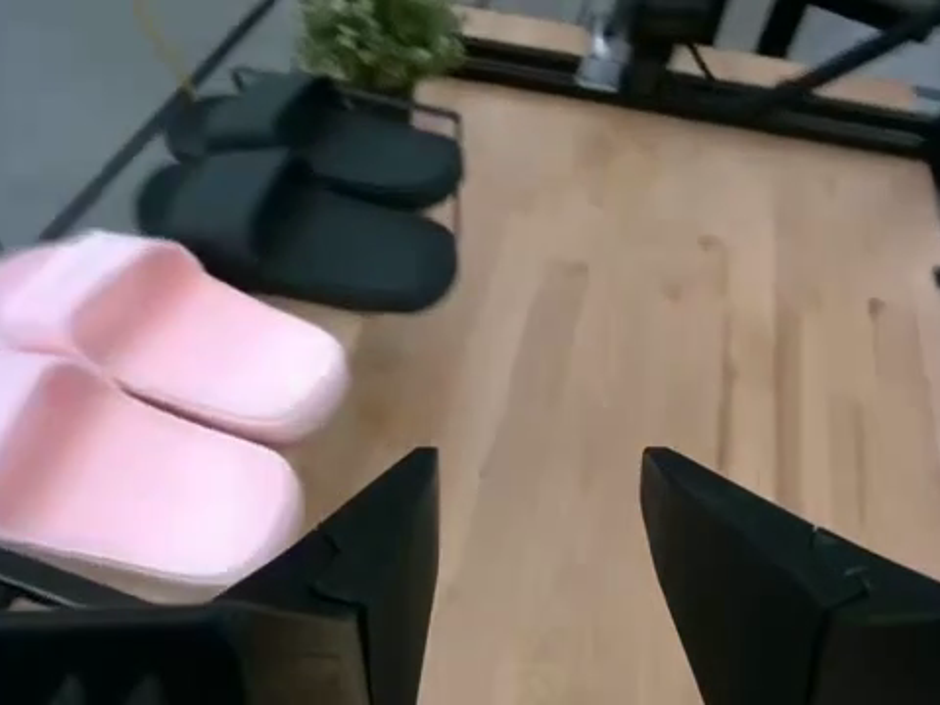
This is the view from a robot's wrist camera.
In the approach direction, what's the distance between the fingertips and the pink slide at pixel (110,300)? about 25.7 cm
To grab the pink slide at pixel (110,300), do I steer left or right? left
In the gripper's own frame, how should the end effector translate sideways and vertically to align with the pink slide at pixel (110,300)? 22.7 cm to the left; 3.7 cm down
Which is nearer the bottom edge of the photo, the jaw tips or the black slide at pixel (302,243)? the jaw tips
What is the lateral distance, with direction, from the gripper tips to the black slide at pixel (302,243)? 13.3 cm to the left
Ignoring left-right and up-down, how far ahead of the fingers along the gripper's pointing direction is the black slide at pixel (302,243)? about 33.0 cm
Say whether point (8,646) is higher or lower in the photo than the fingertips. lower
